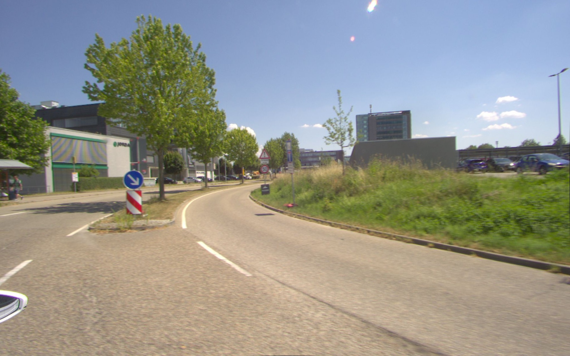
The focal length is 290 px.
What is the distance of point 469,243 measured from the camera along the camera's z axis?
5884 mm

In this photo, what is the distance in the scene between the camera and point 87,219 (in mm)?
11240

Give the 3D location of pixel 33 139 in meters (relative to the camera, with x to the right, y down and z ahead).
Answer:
(-21.03, -3.54, 24.33)

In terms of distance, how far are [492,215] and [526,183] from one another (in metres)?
2.74

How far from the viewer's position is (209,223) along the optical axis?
33.4 feet

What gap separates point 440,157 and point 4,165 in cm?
2776

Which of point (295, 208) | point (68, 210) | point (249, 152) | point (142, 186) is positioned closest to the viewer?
point (142, 186)

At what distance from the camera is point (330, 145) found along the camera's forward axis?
13.7 m

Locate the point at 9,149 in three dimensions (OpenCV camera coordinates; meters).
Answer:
(-20.80, -2.43, 22.02)

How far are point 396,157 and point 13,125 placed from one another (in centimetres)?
2800

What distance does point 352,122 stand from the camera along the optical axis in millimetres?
13566

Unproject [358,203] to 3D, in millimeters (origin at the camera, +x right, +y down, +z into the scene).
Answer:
(2582, 698, 10237)

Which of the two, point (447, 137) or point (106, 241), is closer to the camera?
point (106, 241)

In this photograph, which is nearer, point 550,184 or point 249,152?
point 550,184

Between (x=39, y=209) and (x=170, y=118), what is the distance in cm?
758

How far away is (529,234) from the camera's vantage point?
5.99 meters

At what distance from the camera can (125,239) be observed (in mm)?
7351

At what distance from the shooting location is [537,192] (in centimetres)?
734

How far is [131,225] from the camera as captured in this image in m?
8.86

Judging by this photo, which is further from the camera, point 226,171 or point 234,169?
point 234,169

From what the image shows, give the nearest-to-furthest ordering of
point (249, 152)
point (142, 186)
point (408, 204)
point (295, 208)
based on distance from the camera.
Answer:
point (408, 204)
point (142, 186)
point (295, 208)
point (249, 152)

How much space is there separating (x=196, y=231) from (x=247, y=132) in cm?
3619

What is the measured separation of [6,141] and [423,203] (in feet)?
94.1
